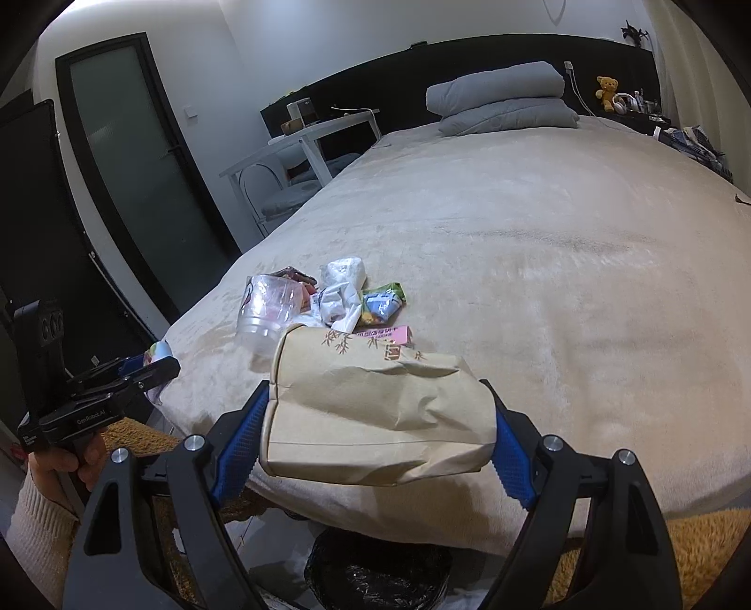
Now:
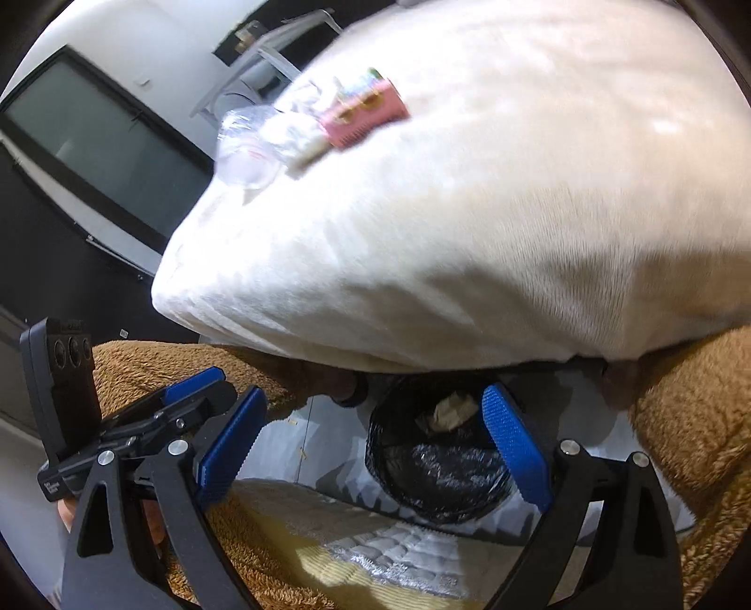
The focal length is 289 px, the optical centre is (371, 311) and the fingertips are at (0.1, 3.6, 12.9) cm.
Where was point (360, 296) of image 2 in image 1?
[339, 507]
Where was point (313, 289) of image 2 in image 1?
[306, 491]
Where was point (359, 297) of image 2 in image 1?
[339, 507]
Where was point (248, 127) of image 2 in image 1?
[272, 305]
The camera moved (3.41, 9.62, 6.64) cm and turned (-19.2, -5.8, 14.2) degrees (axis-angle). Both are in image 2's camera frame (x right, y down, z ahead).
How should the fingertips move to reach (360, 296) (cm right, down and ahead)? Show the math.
Same point in image 1: (339, 507)
Lens distortion: too large to triangulate
Depth by eye ≈ 17.3 cm
Right of the camera = (x − centre x) × depth / focal length = (360 − 371) × 17.3 / 289 = -0.7 cm
Down from the camera = (y − centre y) × depth / focal length = (296 − 311) × 17.3 / 289 = -0.9 cm
From the fingertips = (right, down, depth) − fingertips = (-0.7, -0.9, 17.3) − (0.1, 3.6, 12.9) = (-0.8, -4.5, 4.4) cm
Between the fingers? no
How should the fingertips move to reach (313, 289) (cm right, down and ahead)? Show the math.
Same point in image 1: (306, 491)
Lens distortion: too large to triangulate
Depth by eye ≈ 18.4 cm
Right of the camera = (x − centre x) × depth / focal length = (313 − 371) × 18.4 / 289 = -3.7 cm
Down from the camera = (y − centre y) × depth / focal length = (289 − 311) × 18.4 / 289 = -1.4 cm
From the fingertips = (right, down, depth) − fingertips = (-3.7, -1.4, 18.4) − (0.1, 3.6, 12.9) = (-3.8, -5.0, 5.5) cm
Between the fingers? no
